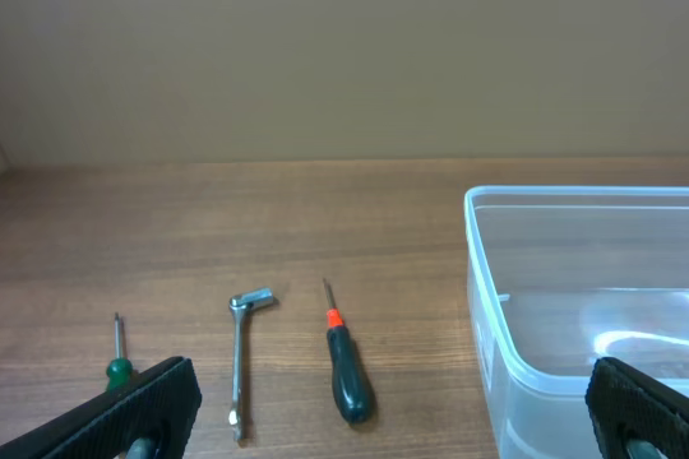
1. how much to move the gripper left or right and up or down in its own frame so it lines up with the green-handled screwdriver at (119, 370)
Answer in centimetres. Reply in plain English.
The alignment correction needed for the green-handled screwdriver at (119, 370) in the end effector's frame is 19.2 cm left and 13.9 cm down.
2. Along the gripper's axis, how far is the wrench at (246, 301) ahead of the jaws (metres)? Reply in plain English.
Projected onto the approach axis, the distance from the fingertips to the wrench at (246, 301) comes to 0.215 m.
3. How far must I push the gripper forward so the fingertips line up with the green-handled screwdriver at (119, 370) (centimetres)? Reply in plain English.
In the gripper's forward direction, the gap from the tips to the green-handled screwdriver at (119, 370) measures 14.1 cm.
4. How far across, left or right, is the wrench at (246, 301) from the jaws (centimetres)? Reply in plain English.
The lateral move that lines the hand up with the wrench at (246, 301) is 12.6 cm left.
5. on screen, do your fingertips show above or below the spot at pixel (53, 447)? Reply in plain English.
The fingertips appear above the spot at pixel (53, 447) in the picture.
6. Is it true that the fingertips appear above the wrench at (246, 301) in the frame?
No.
